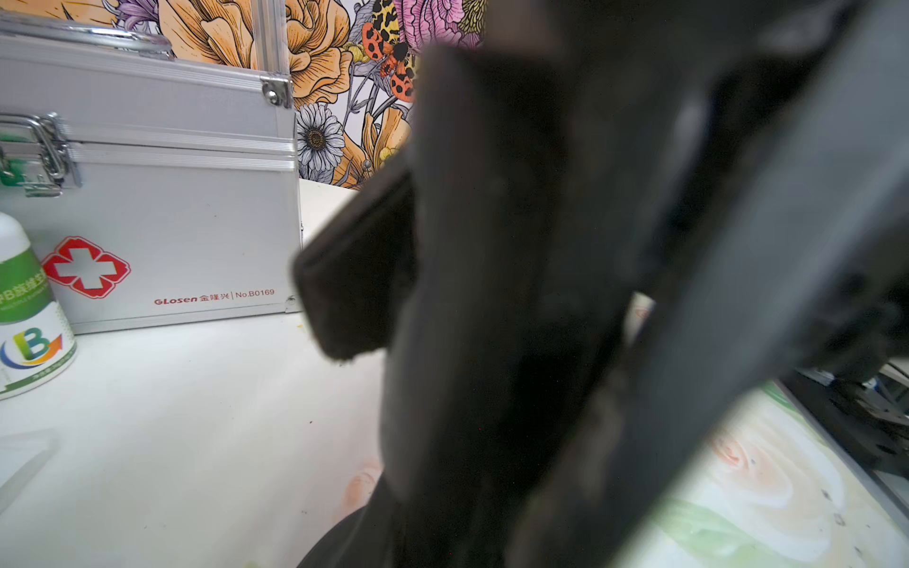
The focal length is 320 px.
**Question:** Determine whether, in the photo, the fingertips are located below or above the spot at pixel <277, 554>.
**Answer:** Above

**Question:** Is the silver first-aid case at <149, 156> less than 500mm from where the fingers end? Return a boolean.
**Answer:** True

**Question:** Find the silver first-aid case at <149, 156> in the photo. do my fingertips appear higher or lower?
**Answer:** Lower

